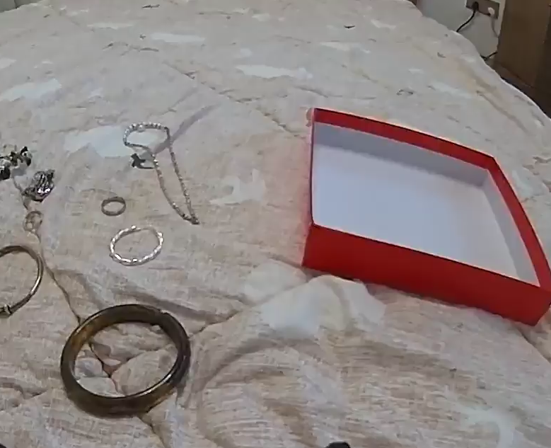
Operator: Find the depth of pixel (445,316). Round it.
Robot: 0.28 m
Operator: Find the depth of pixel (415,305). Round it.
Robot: 0.28 m
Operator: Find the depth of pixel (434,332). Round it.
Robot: 0.26 m
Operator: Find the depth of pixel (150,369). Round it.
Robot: 0.22 m
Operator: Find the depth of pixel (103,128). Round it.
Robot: 0.44 m
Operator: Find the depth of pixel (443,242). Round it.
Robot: 0.36 m
